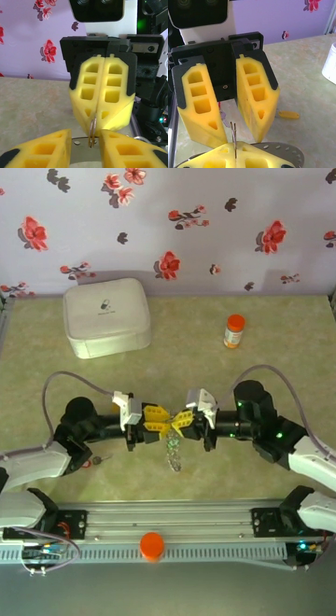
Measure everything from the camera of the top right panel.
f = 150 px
lens-to-yellow key tag at pixel (288, 114) distance ... 359 mm
lateral correction for the yellow key tag at pixel (288, 114) ... Right
